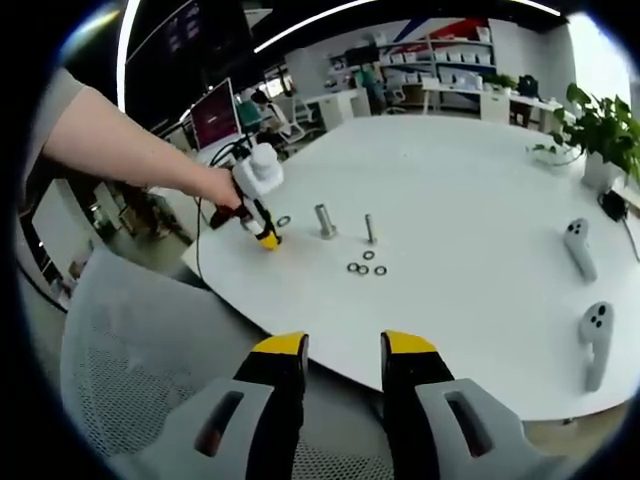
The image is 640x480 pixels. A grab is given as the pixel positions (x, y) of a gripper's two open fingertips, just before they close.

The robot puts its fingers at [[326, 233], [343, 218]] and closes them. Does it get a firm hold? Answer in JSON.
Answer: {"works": false, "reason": "misses"}

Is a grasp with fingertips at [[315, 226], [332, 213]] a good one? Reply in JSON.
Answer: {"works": true}

